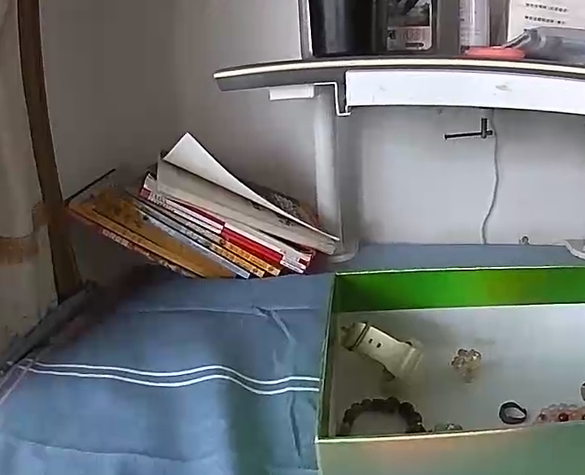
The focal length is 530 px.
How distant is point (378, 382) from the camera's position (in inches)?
14.71

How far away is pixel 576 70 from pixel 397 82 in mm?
140

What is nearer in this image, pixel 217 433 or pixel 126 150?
pixel 217 433

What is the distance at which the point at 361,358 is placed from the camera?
369mm

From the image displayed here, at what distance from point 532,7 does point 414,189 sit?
293 millimetres

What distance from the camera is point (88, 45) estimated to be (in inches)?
25.09

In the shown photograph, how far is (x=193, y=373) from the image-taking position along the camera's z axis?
428 mm

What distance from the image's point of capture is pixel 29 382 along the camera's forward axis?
45.2cm

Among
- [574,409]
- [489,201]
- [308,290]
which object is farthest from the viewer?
[489,201]

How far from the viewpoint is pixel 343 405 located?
0.349 metres

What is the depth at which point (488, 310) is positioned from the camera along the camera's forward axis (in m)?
0.407

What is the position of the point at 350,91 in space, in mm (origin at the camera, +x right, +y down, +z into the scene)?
(40, -113, 393)

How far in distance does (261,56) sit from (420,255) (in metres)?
0.337

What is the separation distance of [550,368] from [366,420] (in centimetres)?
15.8

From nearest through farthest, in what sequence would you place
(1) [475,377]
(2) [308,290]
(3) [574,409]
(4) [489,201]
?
(3) [574,409] → (1) [475,377] → (2) [308,290] → (4) [489,201]

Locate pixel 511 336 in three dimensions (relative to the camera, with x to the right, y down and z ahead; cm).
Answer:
(18.1, 8.0, 40.5)

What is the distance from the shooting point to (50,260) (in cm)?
54.2

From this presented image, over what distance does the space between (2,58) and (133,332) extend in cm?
31.7

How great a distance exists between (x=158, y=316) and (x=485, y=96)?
0.387 m

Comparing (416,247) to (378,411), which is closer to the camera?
(378,411)

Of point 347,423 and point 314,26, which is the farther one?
point 314,26

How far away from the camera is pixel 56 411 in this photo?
404 millimetres

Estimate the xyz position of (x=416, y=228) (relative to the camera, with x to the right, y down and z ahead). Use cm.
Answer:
(16.9, -1.5, 71.3)
